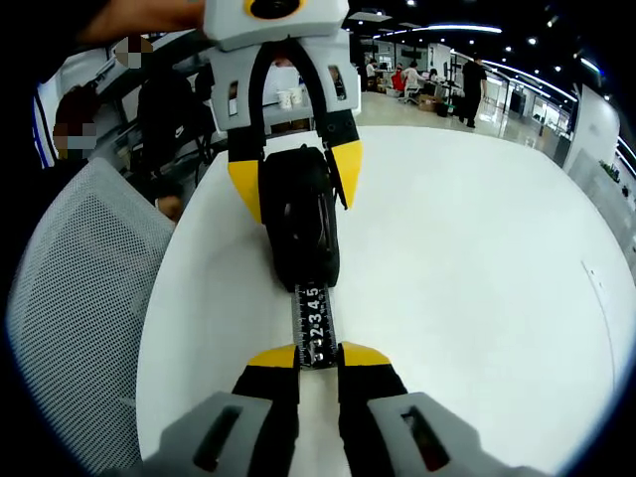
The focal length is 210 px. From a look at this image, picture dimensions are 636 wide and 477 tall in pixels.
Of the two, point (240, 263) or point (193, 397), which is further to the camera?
point (240, 263)

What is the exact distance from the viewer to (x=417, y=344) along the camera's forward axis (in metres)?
0.123

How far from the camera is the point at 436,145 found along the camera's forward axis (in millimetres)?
336

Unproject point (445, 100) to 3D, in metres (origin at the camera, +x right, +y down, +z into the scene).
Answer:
(2.461, -2.869, 2.855)

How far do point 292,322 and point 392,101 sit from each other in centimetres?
492.2

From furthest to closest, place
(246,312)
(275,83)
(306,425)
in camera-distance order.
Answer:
1. (275,83)
2. (246,312)
3. (306,425)

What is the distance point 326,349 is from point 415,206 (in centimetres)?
18.1

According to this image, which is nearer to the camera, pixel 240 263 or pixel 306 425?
pixel 306 425

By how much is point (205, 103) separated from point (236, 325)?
1.064 meters

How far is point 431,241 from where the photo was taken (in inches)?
7.12

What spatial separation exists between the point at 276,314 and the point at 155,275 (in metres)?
0.175

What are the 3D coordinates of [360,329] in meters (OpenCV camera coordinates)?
(0.027, 0.058, 0.136)

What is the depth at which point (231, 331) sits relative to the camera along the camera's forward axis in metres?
0.141

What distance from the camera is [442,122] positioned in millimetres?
2659

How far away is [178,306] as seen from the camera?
15.6 cm

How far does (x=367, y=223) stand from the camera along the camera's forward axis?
0.204 m

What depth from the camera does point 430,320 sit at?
0.133m
